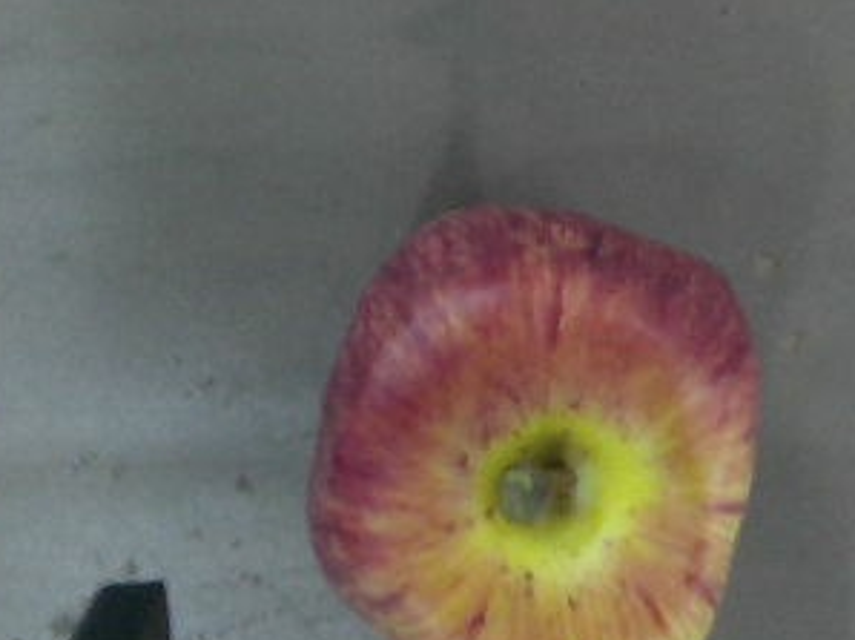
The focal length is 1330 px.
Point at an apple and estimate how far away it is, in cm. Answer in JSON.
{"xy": [537, 437], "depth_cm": 17.4}
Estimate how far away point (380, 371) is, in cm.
17.3
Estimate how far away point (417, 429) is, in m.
0.169
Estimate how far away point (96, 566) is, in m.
0.235
